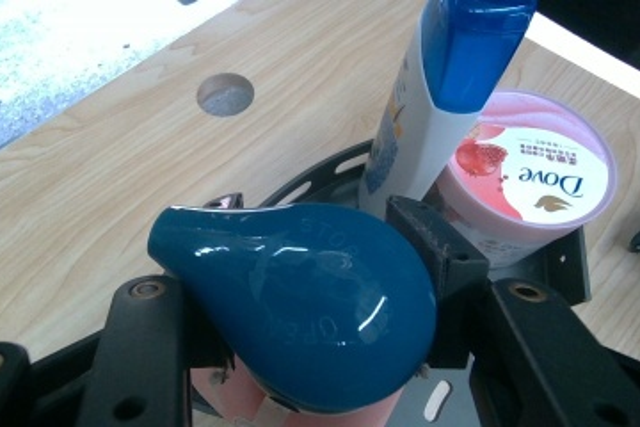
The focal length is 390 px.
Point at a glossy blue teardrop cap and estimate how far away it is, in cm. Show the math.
Location: (303, 276)
Edges: (246, 210), (398, 387)
Apparent size = sqrt((398 - 246)**2 + (387 - 210)**2) = 233 px
Actual size ~ 4.6 cm
Depth = focal length * actual size / apparent size = 390 * 4.6 / 233 = 7.7 cm
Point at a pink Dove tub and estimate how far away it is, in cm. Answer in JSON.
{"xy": [527, 182], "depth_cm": 21.0}
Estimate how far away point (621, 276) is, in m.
0.260
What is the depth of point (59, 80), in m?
1.166
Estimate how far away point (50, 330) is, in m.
0.248
